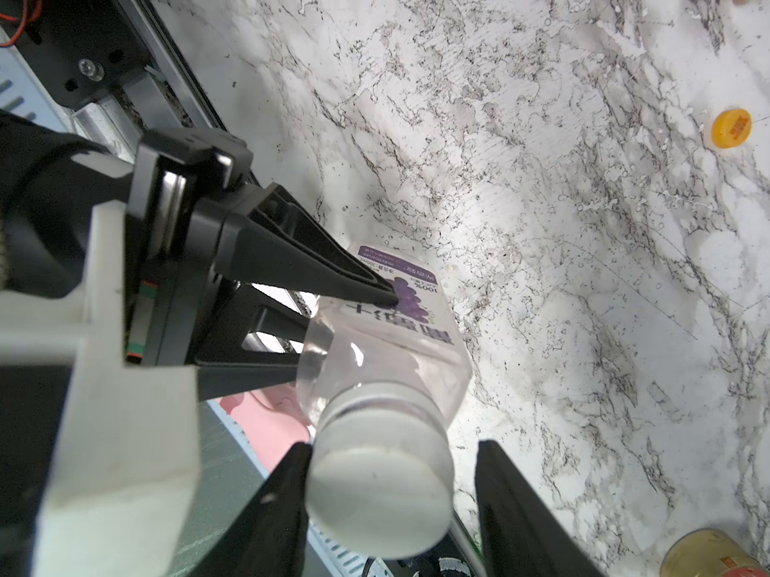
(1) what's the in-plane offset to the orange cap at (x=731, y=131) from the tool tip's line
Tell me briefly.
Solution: 0.283 meters right and 0.071 meters up, roughly.
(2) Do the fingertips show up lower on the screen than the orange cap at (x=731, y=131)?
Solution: Yes.
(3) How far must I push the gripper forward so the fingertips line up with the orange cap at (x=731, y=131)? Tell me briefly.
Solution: Approximately 0.241 meters.
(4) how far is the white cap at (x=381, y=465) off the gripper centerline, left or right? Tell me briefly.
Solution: Maybe 0.005 meters left.
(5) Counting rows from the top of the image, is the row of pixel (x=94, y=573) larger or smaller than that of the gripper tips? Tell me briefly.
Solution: The row number is larger for pixel (x=94, y=573).
